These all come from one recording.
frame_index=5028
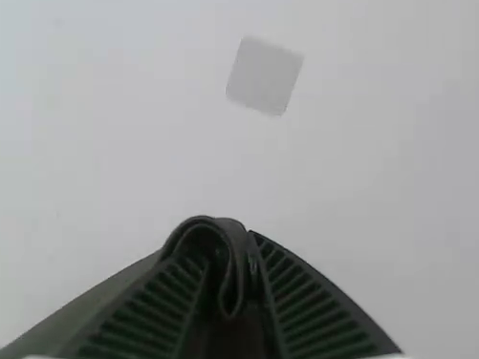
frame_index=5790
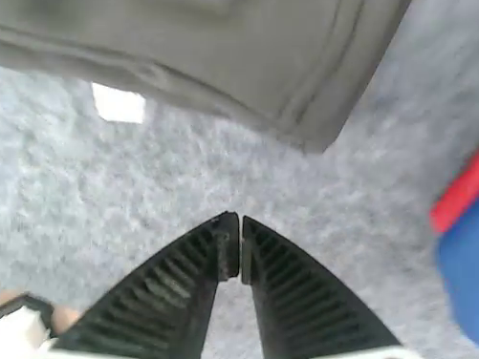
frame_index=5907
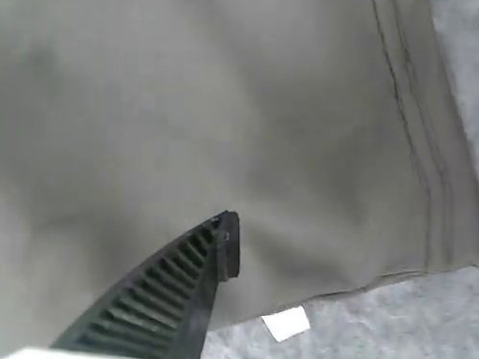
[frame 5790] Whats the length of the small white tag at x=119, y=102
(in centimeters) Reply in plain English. Looks like 2.0 cm.
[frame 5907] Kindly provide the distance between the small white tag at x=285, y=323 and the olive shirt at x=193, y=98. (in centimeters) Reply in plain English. Straight line: 9.6 cm.
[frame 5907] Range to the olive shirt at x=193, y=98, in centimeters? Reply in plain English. That's 16.6 cm.
